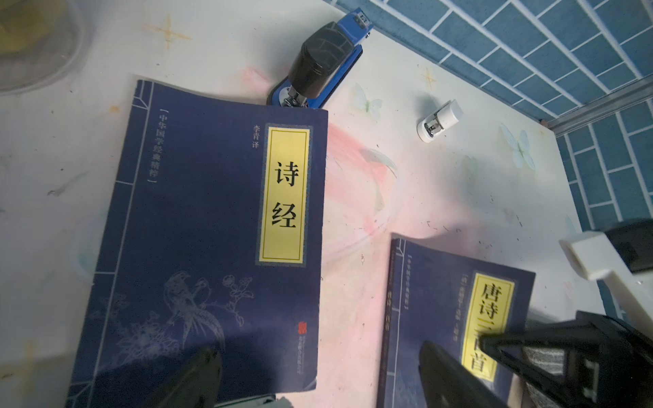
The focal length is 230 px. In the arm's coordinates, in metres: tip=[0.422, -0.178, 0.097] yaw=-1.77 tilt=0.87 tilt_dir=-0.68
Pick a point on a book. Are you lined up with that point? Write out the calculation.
Book: pixel (207, 275)
Spot straight below the gripper: (273, 325)
Error right in the picture ≈ -0.042 m
Error up in the picture ≈ 0.029 m
Picture right, in the arm's axes = (cos(yaw), sin(yaw)) = (cos(-1.77), sin(-1.77)) = (-0.198, -0.980)
Picture up, in the arm's axes = (-sin(yaw), cos(yaw)) = (0.980, -0.198)
Move = error right × picture right + error up × picture up = -0.042 × (-0.198, -0.980) + 0.029 × (0.980, -0.198) = (0.037, 0.035) m
Goal = tip + move = (0.422, -0.178) + (0.037, 0.035) = (0.459, -0.143) m
Distance to move = √(0.037² + 0.035²) = 0.051 m
Lined up (within 0.02 m)? 0.051 ≥ 0.02, so no
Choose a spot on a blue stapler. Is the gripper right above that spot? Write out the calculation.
Blue stapler: pixel (332, 50)
Spot straight below the gripper: (273, 325)
Error right in the picture ≈ 0.021 m
Error up in the picture ≈ 0.180 m
Picture right, in the arm's axes = (cos(yaw), sin(yaw)) = (cos(-1.77), sin(-1.77)) = (-0.198, -0.980)
Picture up, in the arm's axes = (-sin(yaw), cos(yaw)) = (0.980, -0.198)
Move = error right × picture right + error up × picture up = 0.021 × (-0.198, -0.980) + 0.180 × (0.980, -0.198) = (0.172, -0.056) m
Goal = tip + move = (0.422, -0.178) + (0.172, -0.056) = (0.594, -0.234) m
Distance to move = √(0.172² + (-0.056)²) = 0.181 m
Lined up (within 0.02 m)? 0.181 ≥ 0.02, so no
